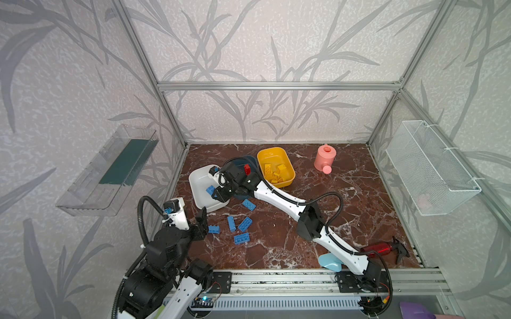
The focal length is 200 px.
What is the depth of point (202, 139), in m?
1.255
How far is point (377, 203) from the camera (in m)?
0.972
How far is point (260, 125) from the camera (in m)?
1.174
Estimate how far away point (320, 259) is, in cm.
80.3
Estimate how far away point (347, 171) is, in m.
1.098
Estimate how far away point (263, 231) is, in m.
0.882
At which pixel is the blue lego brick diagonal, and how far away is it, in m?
(246, 222), 0.886 m
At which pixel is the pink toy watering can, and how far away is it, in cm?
(326, 153), 102.2 cm
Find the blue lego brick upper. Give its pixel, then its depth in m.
(250, 204), 0.959 m
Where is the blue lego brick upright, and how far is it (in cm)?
(230, 218), 89.4 cm
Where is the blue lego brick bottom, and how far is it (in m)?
(242, 238), 0.845 m
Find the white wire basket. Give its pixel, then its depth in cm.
(434, 186), 77.8 cm
